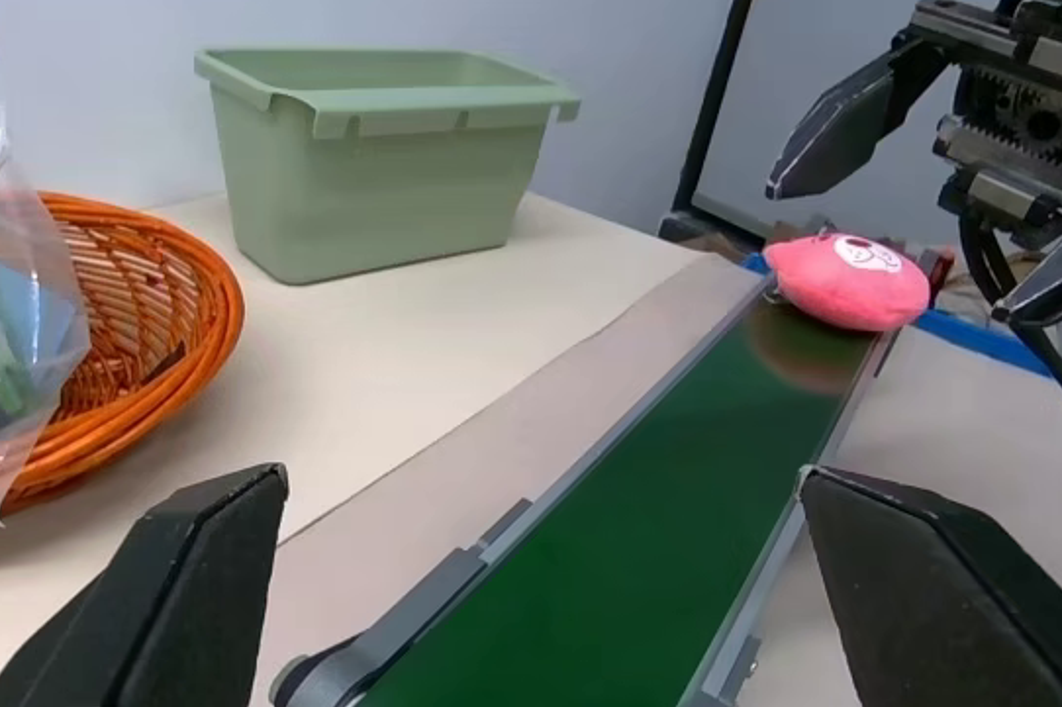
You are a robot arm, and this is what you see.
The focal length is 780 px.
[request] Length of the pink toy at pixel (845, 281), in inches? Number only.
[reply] 4
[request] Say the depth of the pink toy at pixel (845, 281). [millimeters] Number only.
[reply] 475
